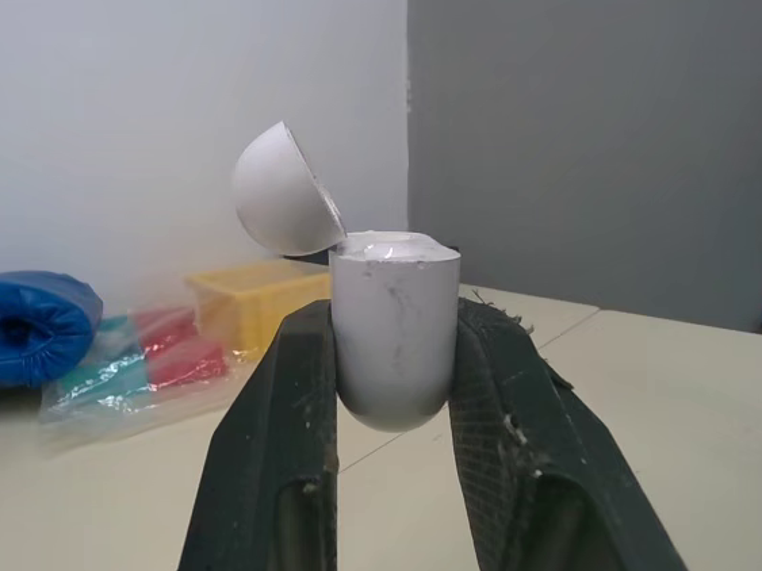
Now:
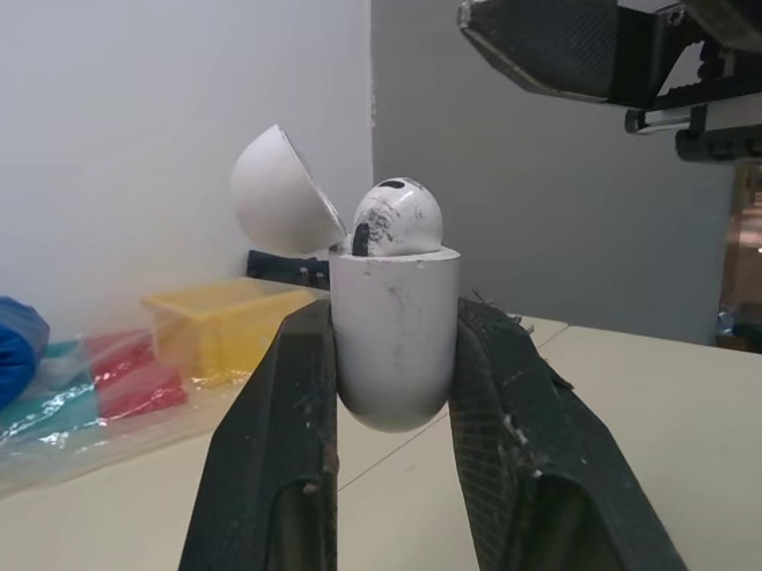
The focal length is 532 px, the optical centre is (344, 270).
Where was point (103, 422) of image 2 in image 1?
[153, 388]
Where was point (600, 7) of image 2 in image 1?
moved
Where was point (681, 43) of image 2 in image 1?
moved
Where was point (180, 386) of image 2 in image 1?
[222, 357]
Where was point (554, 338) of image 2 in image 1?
[581, 323]
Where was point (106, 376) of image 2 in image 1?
[155, 347]
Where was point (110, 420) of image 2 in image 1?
[159, 386]
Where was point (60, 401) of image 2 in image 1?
[114, 368]
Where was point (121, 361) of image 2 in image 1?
[168, 334]
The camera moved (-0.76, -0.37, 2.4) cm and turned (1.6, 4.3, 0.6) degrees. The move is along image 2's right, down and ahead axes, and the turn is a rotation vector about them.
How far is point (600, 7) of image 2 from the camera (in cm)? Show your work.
In image 1: it moved, so can't triangulate
Estimated depth ≈ 14.0 cm
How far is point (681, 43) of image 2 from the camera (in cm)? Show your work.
In image 1: it moved, so can't triangulate
Estimated depth ≈ 14.9 cm
